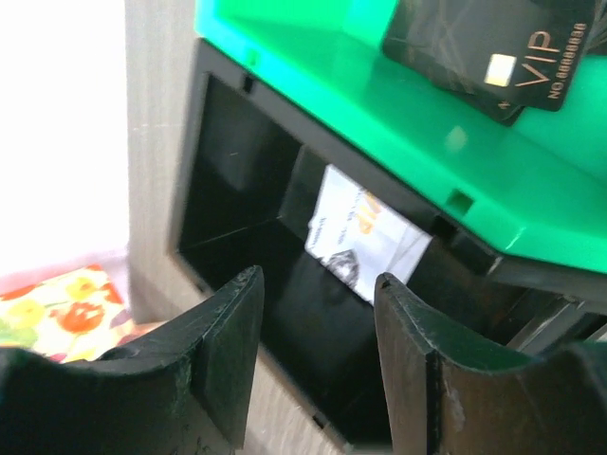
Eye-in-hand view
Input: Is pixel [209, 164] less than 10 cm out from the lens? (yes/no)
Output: no
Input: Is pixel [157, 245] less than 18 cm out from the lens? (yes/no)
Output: no
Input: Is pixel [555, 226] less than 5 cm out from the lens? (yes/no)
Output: no
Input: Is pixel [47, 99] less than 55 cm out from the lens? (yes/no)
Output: yes
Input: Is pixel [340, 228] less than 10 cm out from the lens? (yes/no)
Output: no
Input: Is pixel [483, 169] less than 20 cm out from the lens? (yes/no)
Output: yes
